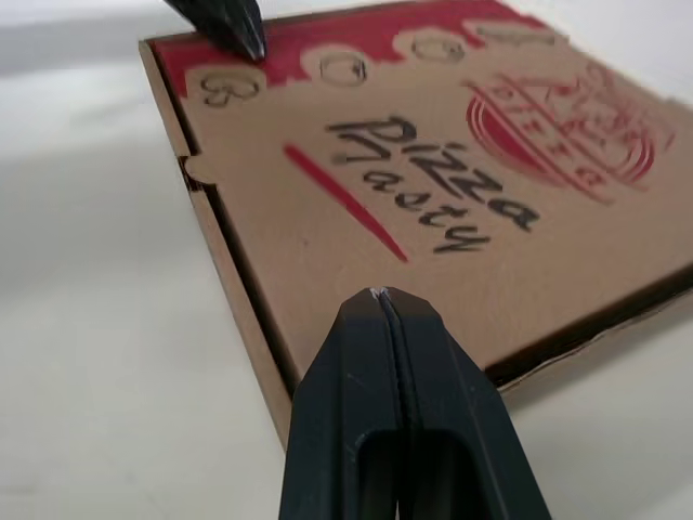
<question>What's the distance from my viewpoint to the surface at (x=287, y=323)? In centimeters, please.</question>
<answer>About 10.5 centimeters</answer>
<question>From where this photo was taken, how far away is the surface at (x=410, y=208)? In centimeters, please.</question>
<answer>About 13.2 centimeters</answer>
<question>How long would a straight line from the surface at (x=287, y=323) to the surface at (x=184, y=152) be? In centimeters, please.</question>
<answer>About 7.8 centimeters</answer>
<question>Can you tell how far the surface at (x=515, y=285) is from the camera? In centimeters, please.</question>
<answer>About 11.9 centimeters</answer>
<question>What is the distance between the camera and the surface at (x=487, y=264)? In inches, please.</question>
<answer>About 4.8 inches</answer>
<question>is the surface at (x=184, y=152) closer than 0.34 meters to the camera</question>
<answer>Yes</answer>
